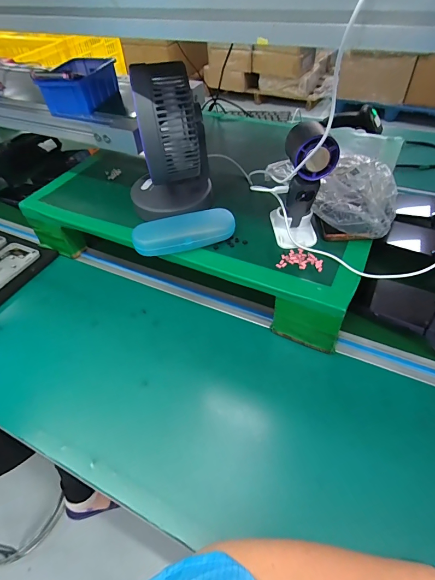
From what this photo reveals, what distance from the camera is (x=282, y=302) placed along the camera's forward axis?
0.462 metres

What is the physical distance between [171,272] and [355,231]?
1.060 ft

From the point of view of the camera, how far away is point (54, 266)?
0.647 metres

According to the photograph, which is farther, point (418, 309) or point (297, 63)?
point (297, 63)

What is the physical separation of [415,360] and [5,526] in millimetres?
1157

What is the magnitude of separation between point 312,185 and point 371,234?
0.121 m

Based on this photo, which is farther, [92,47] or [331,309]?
[92,47]

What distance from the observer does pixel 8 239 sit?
0.691 m

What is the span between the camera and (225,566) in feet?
0.878

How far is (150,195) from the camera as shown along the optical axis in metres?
0.564

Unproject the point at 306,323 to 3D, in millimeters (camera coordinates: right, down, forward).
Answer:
(125, 47, 466)

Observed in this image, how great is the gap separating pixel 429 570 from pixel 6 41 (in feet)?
8.049

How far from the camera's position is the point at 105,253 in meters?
0.669

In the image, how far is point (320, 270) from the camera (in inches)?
18.15

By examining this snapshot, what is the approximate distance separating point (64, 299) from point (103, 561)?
0.800 meters

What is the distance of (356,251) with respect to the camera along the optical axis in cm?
47.9

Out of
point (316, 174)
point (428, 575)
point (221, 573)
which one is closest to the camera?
point (221, 573)

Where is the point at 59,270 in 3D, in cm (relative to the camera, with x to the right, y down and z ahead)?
(-30.4, -3.8, 64.1)

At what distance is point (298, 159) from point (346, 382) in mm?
301

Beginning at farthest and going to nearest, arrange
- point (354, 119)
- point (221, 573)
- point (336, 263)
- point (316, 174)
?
1. point (354, 119)
2. point (336, 263)
3. point (316, 174)
4. point (221, 573)

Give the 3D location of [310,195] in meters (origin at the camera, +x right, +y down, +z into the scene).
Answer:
(0.128, -0.130, 0.455)

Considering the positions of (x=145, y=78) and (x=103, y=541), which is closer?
(x=145, y=78)

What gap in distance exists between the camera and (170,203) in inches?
21.85
